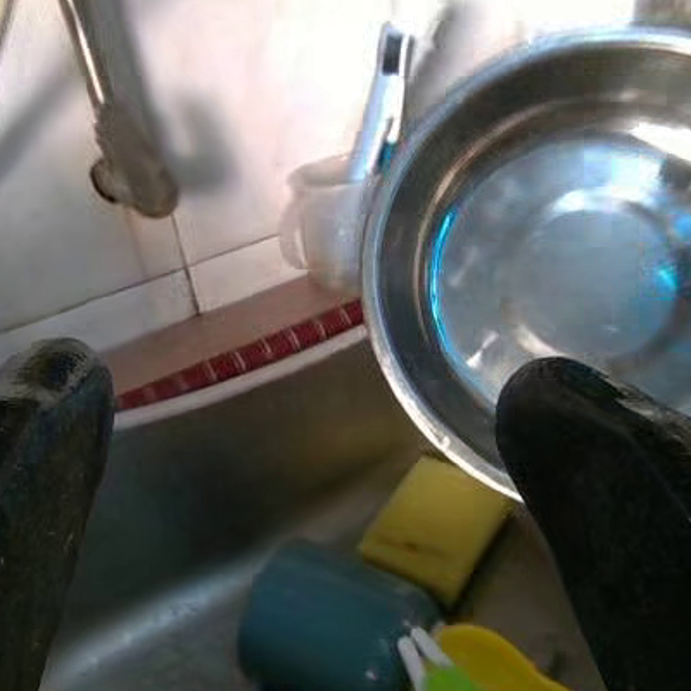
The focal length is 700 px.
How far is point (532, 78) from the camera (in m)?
0.187
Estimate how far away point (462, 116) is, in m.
0.192
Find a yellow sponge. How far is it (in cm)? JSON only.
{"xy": [436, 526], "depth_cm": 44.4}
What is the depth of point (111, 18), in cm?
39.7
